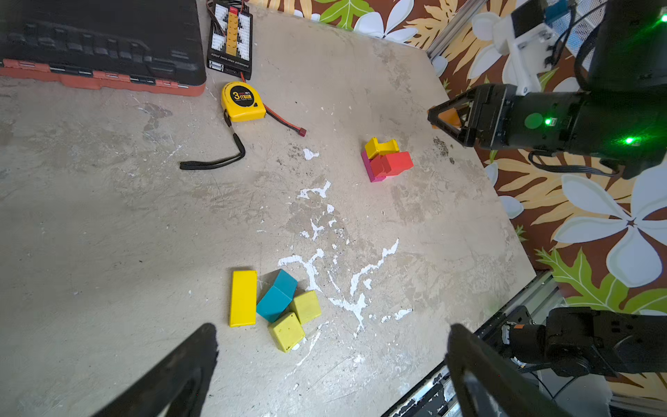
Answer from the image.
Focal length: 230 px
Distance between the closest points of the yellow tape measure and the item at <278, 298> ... 21.9 cm
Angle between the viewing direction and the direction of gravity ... 35°
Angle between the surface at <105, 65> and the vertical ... 15°
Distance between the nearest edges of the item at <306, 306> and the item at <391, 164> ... 22.7 cm
